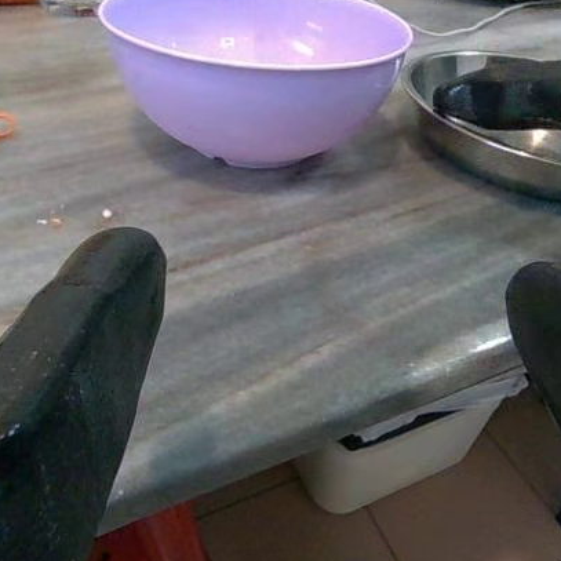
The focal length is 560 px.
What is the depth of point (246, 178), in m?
0.267
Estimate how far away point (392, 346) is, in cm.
19.1
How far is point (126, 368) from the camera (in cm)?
7.9
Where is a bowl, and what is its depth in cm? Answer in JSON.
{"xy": [262, 73], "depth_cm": 20.5}
